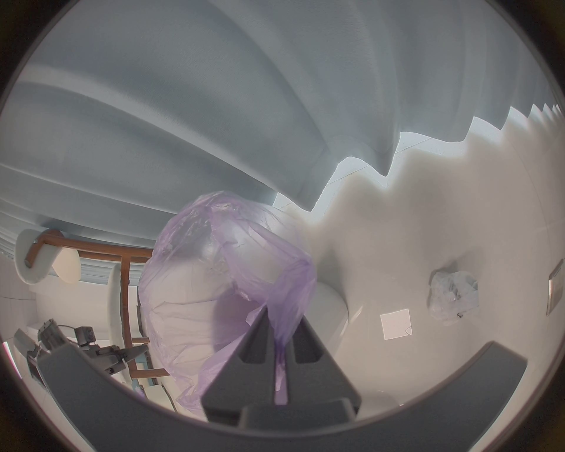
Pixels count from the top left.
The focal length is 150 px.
<question>Can you tell how far the spot at pixel (x=173, y=168) is from the camera? Reply in plain English.</question>
<answer>It's about 25.2 cm away.</answer>
<question>Could you estimate how far the spot at pixel (x=404, y=186) is from the camera? Reply in plain English.</question>
<answer>The camera is 30.2 cm from the spot at pixel (x=404, y=186).</answer>
<question>Which is farther out, the spot at pixel (x=329, y=182) or the spot at pixel (x=166, y=116)? Reply in plain English.</question>
<answer>the spot at pixel (x=329, y=182)</answer>
<question>camera to the spot at pixel (x=268, y=199) distance pls
Reply in plain English.</question>
<answer>The spot at pixel (x=268, y=199) sits about 46.5 cm away.</answer>
<question>Measure the straight-line distance from the spot at pixel (x=268, y=199) to the spot at pixel (x=166, y=116). Reply in plain English.</question>
<answer>I get 35.9 cm.</answer>
<question>Depth of the spot at pixel (x=342, y=271) from the viewer? Reply in plain English.</question>
<answer>Roughly 36.1 cm from the viewpoint.</answer>
<question>Estimate the camera's range to the spot at pixel (x=366, y=343). Reply in plain English.</question>
<answer>27.9 cm or so.</answer>
<question>how far apart the spot at pixel (x=366, y=343) and the spot at pixel (x=342, y=271)
Reply in plain English.</question>
<answer>19.4 cm</answer>
